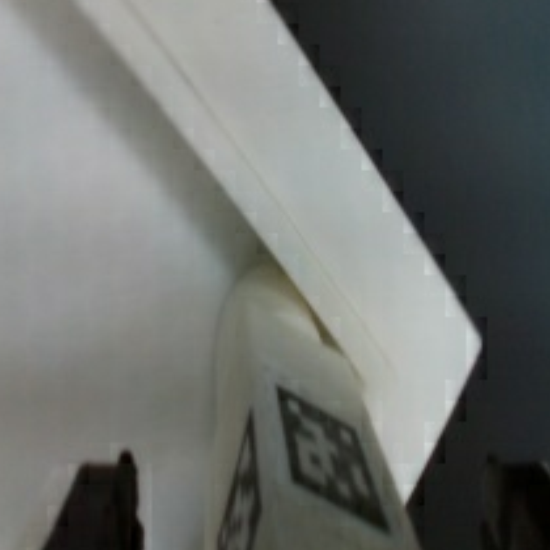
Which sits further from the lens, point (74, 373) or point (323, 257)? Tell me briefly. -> Out of point (323, 257) and point (74, 373), the one further from the camera is point (74, 373).
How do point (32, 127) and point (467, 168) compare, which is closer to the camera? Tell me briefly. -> Between point (32, 127) and point (467, 168), the one more in the foreground is point (32, 127).
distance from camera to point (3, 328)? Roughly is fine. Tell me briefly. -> The camera sees point (3, 328) at a depth of 122 mm.
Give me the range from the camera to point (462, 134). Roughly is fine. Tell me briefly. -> Point (462, 134) lies at roughly 138 mm from the camera.
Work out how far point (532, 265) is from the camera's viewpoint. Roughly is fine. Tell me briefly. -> Point (532, 265) appears at a camera distance of 151 mm.
